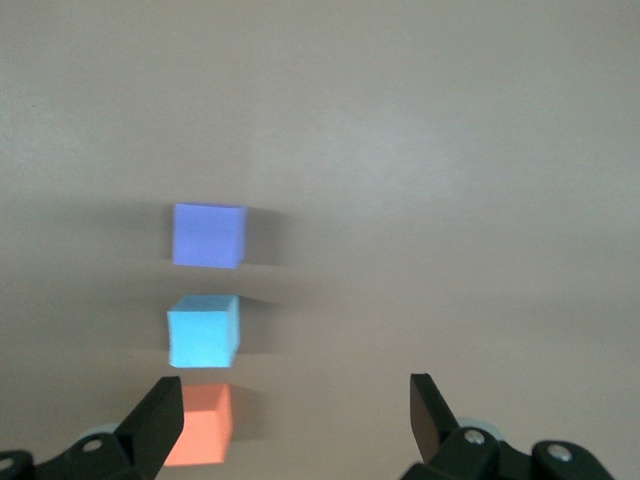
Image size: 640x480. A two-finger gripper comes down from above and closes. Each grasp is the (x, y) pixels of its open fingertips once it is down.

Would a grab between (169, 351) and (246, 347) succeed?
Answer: Yes

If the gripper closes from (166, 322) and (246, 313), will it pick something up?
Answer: Yes

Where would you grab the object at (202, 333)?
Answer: [[166, 325], [246, 318]]

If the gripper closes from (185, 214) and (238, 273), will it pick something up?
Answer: No

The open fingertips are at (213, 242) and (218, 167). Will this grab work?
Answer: No

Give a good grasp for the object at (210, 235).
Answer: [[170, 222], [252, 236]]

